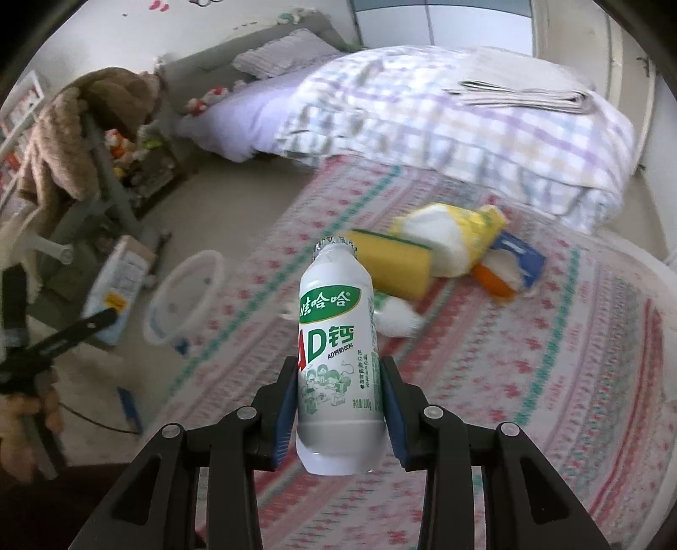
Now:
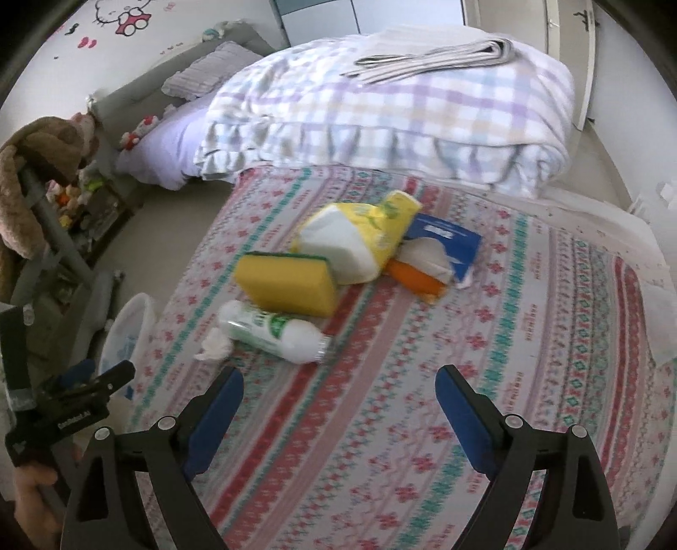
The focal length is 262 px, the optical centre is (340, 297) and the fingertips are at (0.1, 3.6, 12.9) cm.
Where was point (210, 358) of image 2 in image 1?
[294, 320]
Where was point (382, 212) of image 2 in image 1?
[481, 220]
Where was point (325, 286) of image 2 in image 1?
[425, 273]
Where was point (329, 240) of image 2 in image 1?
[431, 234]
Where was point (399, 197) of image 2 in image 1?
[492, 211]
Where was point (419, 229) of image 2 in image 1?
[498, 242]
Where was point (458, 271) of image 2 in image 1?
[527, 282]
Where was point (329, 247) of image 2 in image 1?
[429, 240]
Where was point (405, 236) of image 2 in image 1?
[491, 244]
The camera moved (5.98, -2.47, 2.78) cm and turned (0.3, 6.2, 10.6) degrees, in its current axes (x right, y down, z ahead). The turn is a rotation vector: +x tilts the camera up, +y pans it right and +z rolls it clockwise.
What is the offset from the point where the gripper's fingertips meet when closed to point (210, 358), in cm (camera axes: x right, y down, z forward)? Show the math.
Same point in image 1: (294, 320)
Lens distortion: too large to triangulate
Depth by eye ≈ 23.0 cm
Right of the camera ≈ -12.8 cm
Down from the camera ≈ 6.0 cm
Offset = (right, down, depth) − fingertips = (-12.8, 6.0, 23.0) − (0.1, 3.6, 12.9) = (-12.9, 2.4, 10.1) cm
Between the fingers? no
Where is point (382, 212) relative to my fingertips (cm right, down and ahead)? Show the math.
Same point in image 1: (481, 220)
Lens distortion: too large to triangulate
Depth by eye ≈ 19.4 cm
Right of the camera ≈ 3.3 cm
Down from the camera ≈ -6.6 cm
Offset = (right, down, depth) − fingertips = (3.3, -6.6, 19.4) − (0.1, 3.6, 12.9) = (3.2, -10.2, 6.5) cm
Between the fingers? no
